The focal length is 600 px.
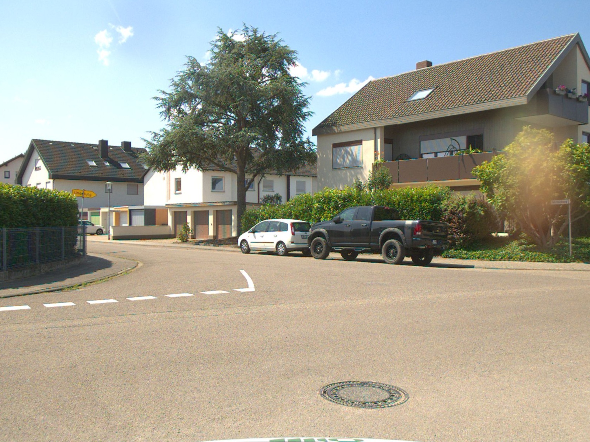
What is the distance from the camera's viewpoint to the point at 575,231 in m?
27.3

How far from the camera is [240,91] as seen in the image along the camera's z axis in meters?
33.9

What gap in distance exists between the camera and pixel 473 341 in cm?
705

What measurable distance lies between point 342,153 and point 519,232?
1327cm

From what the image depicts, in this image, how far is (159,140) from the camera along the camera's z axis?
36754 mm

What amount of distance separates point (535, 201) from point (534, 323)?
66.3 feet

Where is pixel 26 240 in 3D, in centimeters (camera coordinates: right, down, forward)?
(-763, 54, 1681)

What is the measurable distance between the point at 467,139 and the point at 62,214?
2522 cm

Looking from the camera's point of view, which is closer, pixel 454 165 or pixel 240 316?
pixel 240 316

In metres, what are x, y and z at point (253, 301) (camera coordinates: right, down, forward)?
(-0.73, 1.35, 10.42)

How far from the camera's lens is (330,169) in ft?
121

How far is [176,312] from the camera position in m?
9.42

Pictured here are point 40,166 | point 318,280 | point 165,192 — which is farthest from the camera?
point 40,166

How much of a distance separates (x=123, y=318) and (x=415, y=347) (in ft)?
14.4

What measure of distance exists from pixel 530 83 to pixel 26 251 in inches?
917

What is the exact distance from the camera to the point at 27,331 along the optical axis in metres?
7.81

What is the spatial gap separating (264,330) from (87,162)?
69.3 metres

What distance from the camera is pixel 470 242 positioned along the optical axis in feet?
78.8

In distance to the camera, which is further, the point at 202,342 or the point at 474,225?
the point at 474,225

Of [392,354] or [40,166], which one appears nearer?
[392,354]

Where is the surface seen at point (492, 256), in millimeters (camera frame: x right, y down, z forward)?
(7496, 1296, 22748)

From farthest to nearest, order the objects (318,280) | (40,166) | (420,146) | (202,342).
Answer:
(40,166)
(420,146)
(318,280)
(202,342)

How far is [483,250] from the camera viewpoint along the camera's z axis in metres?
23.1
